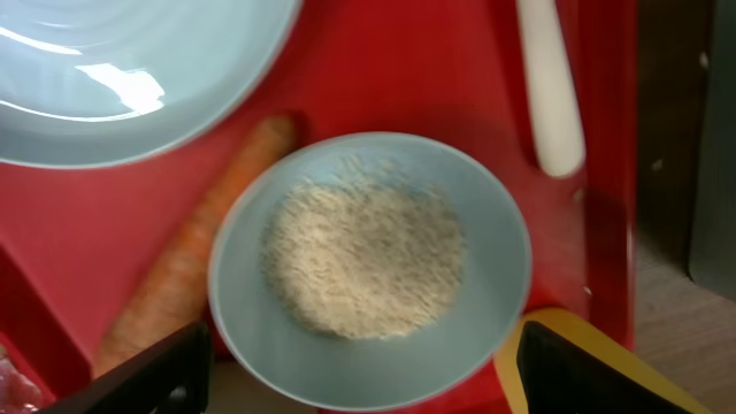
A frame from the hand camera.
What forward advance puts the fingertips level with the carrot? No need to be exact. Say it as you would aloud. Five centimetres.
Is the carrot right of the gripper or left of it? Left.
